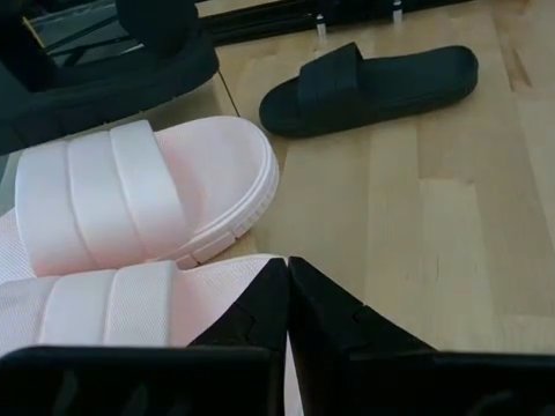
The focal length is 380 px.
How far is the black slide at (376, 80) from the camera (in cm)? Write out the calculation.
True size: about 23.6 cm
Edges: (260, 106), (475, 58)
Size in the image = sqrt((475 - 260)^2 + (106 - 58)^2) = 220 px
Distance from the camera = focal length * true size / size in the image = 380 * 23.6 / 220 = 40.8 cm
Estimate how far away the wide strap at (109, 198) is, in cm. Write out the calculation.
True size: about 7.5 cm
Edges: (18, 221), (174, 183)
Size in the image = sqrt((174 - 18)^2 + (221 - 183)^2) = 161 px
Distance from the camera = focal length * true size / size in the image = 380 * 7.5 / 161 = 17.7 cm
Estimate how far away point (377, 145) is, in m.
0.40
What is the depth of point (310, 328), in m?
0.07
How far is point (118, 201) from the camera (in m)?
0.17
